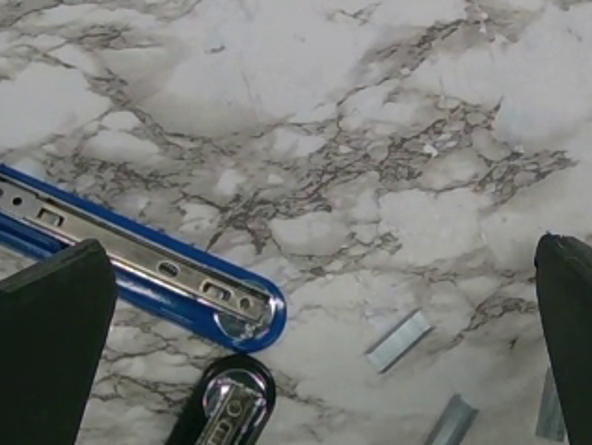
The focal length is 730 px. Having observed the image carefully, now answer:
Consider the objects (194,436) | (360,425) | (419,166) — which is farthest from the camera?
(419,166)

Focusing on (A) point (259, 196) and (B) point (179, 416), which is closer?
(B) point (179, 416)

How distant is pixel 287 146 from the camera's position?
1.253 feet

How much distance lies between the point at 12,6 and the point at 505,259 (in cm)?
28.7

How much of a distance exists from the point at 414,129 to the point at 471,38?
71mm

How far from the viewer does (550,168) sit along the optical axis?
0.411 meters

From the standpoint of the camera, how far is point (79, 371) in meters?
0.136

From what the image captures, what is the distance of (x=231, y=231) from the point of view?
368 millimetres

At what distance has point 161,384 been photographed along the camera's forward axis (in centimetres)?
34.8

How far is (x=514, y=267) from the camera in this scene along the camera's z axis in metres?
0.394

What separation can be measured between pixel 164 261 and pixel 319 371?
94 mm

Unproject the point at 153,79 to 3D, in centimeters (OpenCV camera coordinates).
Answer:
(-7.2, -7.3, 37.5)

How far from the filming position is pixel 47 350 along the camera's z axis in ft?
0.403

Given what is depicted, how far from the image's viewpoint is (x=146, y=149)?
1.204 feet

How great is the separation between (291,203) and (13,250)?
13.1 cm

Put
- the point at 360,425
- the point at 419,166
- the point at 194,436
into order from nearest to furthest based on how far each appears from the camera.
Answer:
the point at 194,436
the point at 360,425
the point at 419,166

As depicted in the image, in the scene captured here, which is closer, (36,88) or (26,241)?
(26,241)

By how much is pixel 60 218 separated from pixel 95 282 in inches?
7.81

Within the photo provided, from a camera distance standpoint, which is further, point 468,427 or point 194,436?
point 468,427

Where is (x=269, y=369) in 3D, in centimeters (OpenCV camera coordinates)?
(-1.2, 6.9, 35.3)

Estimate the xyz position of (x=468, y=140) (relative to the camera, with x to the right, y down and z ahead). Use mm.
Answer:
(97, -46, 404)

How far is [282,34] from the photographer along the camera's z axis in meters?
0.393

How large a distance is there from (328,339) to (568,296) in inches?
9.68
